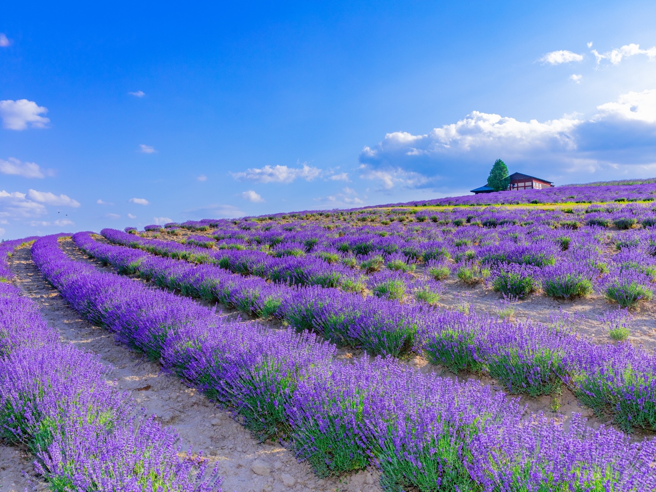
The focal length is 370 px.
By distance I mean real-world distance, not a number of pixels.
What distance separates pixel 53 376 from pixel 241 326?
151 cm

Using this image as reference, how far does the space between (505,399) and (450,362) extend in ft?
3.54

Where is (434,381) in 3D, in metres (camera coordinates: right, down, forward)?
(0.67, 0.85, 2.37)

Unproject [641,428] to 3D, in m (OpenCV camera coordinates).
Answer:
(2.03, 1.18, 2.46)

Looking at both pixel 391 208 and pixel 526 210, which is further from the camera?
pixel 391 208

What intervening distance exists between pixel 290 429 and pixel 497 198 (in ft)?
83.2

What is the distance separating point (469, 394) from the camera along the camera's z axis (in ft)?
7.20

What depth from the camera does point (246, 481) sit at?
7.51 ft

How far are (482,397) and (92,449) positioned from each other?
2.14 metres

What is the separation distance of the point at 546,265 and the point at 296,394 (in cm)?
518

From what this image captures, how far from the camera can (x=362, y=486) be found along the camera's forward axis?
2.20 meters

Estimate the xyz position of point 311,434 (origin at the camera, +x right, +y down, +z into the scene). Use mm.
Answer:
(-101, 1144, 2272)

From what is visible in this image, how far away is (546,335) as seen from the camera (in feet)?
10.3

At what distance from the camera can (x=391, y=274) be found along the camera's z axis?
235 inches

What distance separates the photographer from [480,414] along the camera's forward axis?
81.2 inches

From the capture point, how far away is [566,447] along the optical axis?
1.64 meters

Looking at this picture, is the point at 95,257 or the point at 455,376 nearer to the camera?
the point at 455,376

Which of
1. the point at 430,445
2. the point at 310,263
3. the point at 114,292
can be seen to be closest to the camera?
the point at 430,445

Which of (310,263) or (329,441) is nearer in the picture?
(329,441)

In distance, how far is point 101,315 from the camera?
529 cm

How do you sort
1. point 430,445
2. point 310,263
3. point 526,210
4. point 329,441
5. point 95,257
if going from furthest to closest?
point 526,210, point 95,257, point 310,263, point 329,441, point 430,445

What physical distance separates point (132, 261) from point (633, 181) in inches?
1901

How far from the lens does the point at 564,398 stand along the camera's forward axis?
2.87m
